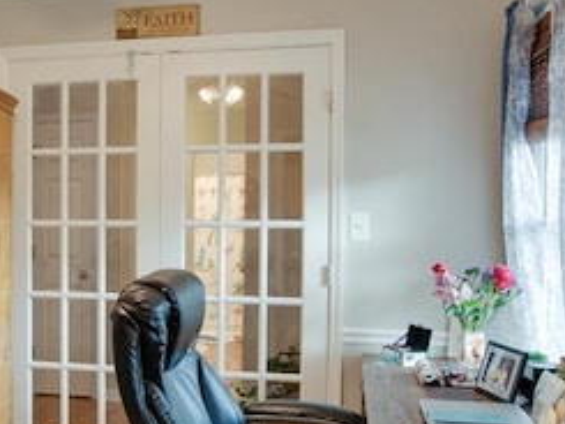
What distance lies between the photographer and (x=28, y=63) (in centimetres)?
305

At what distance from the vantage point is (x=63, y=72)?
304 cm

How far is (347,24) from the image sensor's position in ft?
9.76

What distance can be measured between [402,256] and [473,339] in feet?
2.05

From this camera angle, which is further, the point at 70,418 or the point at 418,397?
the point at 70,418

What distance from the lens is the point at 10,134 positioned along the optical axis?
2.94 m

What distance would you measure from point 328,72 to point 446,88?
1.64 feet

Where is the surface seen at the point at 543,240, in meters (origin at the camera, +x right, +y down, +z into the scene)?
(0.86, 0.11, 2.36)

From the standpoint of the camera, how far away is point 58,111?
10.0 ft

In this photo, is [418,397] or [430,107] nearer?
[418,397]

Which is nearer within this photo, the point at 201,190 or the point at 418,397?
the point at 418,397

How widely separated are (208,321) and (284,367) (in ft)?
1.33

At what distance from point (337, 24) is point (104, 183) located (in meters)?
1.29

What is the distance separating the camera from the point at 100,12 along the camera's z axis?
9.97 feet

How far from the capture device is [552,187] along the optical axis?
7.28 feet

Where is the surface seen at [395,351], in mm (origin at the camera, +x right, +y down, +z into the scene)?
(423, 553, 2611)

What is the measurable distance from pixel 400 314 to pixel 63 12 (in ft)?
6.93

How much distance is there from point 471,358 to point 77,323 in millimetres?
1780

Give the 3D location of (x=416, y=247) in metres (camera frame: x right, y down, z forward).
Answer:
(0.55, 0.16, 2.93)

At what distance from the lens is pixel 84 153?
3031 millimetres

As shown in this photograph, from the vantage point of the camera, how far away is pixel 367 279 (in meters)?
2.92
